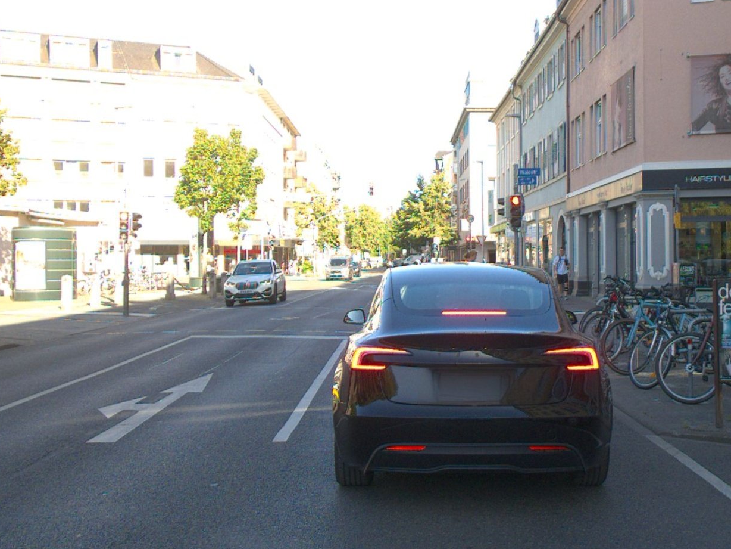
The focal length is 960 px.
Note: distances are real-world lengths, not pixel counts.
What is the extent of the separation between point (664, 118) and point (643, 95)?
88 centimetres

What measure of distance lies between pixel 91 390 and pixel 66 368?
3108mm

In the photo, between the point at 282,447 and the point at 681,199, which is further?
the point at 681,199

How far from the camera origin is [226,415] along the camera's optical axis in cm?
959

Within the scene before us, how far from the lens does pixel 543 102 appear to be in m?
46.0

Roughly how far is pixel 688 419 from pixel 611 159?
930 inches

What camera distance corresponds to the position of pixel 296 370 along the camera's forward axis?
13.2m

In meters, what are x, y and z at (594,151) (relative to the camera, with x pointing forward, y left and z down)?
(34.33, -8.31, -4.27)

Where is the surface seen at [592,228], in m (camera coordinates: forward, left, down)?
(35.68, -8.54, -1.67)

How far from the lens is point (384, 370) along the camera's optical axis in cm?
591

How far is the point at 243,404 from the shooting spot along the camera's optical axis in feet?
33.7

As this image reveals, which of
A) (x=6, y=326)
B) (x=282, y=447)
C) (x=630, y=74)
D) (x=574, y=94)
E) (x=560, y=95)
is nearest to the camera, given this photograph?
(x=282, y=447)

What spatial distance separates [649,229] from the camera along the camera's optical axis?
87.6ft

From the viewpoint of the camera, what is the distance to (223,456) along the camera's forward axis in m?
7.64

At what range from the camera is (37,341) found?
2060cm

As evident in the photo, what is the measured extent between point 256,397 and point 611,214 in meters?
23.4

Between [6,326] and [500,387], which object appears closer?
[500,387]

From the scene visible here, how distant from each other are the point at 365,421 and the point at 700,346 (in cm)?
537

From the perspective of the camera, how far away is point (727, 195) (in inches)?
1033

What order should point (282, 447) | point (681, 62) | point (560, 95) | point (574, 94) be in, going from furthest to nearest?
point (560, 95) → point (574, 94) → point (681, 62) → point (282, 447)

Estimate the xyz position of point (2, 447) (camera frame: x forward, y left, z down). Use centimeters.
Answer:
(832, 303, 137)

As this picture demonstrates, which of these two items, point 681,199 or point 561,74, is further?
point 561,74

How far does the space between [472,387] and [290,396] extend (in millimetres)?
5342
